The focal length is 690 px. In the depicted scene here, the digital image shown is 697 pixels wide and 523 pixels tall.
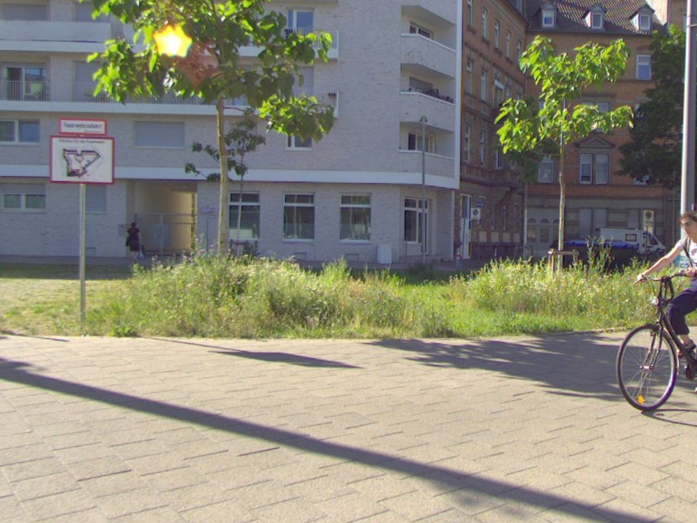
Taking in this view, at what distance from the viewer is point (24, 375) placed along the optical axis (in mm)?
6483

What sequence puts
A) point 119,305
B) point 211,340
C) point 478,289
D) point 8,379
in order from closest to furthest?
1. point 8,379
2. point 211,340
3. point 119,305
4. point 478,289

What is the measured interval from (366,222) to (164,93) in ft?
81.3

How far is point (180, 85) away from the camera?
9731 mm

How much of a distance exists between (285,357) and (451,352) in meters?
1.90

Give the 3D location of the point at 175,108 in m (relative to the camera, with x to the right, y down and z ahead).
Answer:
(-8.16, -7.02, 34.19)

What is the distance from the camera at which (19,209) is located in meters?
36.4

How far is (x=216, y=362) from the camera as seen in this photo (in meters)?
7.19

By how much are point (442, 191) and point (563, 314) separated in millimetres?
26819

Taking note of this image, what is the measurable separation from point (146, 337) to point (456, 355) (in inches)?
146

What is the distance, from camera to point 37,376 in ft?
21.2

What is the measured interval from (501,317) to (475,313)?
1.32 meters

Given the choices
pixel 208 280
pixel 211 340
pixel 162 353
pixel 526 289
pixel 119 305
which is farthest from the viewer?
pixel 526 289

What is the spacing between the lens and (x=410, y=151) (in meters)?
33.9

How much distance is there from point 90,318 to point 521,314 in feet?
21.3

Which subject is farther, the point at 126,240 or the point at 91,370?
the point at 126,240

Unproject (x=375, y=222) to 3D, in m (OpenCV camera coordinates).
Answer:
(1.38, -1.86, 34.65)

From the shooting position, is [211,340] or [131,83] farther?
[131,83]

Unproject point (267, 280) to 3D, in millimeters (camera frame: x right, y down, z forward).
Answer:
(-1169, 270, 10426)

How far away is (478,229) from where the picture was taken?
40.2 meters

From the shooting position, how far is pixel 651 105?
33.7 m

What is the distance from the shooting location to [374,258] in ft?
114
